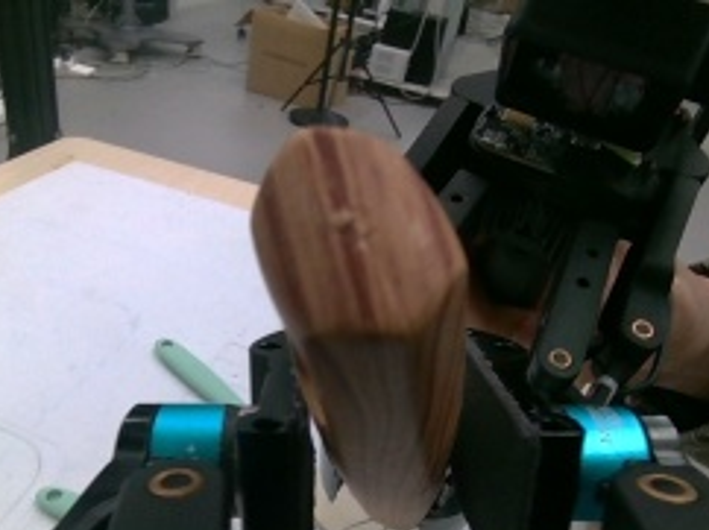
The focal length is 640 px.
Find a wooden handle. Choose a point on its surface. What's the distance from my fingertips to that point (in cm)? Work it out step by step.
Where the fingertips would meet: at (373, 392), depth ≈ 11.4 cm
Wooden handle: at (355, 241), depth ≈ 6.0 cm
Ahead = object depth − fingertip depth = 6.0 − 11.4 = -5.4 cm
Right of the fingertips ≈ -0.6 cm
Down from the fingertips ≈ -1.8 cm
Distance = √(ahead² + right² + down²) = √((-5.4)² + (-0.6)² + (-1.8)²) = 5.7 cm
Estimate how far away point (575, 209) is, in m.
0.172
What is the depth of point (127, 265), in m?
0.489
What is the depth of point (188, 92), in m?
2.887
